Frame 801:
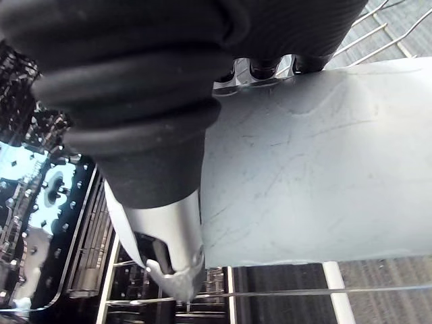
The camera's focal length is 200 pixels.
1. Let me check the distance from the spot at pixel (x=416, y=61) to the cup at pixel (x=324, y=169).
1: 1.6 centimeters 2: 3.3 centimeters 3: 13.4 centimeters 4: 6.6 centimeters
4
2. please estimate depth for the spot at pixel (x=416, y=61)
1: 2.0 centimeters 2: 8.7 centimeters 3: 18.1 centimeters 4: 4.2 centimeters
2
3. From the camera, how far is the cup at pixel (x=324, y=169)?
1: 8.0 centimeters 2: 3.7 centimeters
1
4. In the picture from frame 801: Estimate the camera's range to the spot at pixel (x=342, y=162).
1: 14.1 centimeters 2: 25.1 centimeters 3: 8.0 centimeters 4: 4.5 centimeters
3
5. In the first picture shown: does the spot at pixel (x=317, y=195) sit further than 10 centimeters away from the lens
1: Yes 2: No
2
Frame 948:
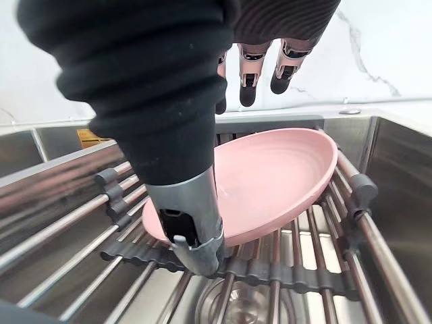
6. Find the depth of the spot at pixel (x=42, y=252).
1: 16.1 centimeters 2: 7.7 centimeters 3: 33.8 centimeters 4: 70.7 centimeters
1
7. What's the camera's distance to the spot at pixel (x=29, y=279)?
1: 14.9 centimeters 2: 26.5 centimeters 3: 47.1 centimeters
1
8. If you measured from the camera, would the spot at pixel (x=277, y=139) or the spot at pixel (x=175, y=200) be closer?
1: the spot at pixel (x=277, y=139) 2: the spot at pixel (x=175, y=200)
2
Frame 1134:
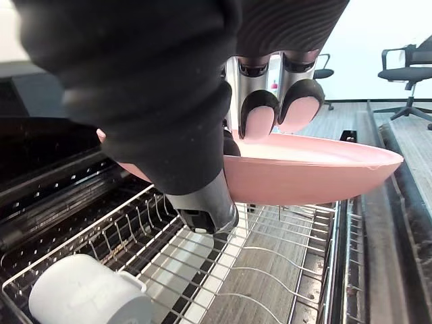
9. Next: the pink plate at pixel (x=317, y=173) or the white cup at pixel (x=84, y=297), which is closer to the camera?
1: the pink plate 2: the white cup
1
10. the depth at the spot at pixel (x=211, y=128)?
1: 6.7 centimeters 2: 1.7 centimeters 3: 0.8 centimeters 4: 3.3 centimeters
1
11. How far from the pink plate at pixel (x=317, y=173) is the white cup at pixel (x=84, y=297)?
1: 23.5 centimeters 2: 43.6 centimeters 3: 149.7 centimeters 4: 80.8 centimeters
1
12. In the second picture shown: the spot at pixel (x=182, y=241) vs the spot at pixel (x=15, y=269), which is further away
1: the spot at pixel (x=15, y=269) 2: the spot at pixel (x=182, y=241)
1
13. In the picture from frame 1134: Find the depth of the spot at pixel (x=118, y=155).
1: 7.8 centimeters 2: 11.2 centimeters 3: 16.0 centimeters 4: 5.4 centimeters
1
